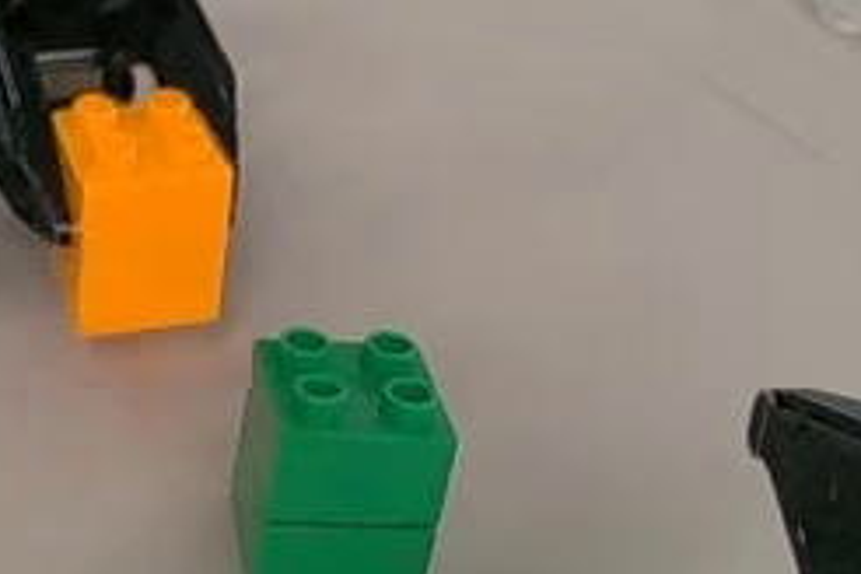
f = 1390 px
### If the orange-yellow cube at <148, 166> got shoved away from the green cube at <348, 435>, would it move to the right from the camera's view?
no

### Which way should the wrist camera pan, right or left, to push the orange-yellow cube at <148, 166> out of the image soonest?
right

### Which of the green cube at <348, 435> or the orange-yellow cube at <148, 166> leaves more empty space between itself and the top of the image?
the green cube

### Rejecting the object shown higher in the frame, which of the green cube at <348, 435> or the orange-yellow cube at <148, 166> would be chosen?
the green cube

